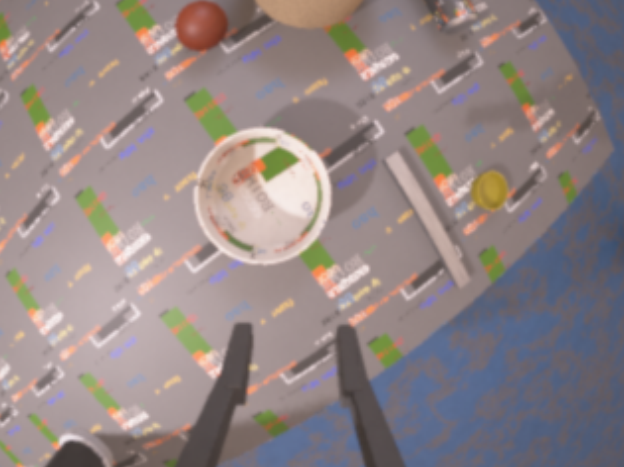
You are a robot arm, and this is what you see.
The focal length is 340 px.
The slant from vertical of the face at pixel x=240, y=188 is 90°.
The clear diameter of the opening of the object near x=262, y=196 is 113 mm.
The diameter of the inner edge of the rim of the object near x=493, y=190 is 42 mm.
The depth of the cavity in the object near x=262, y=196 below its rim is 64 mm.
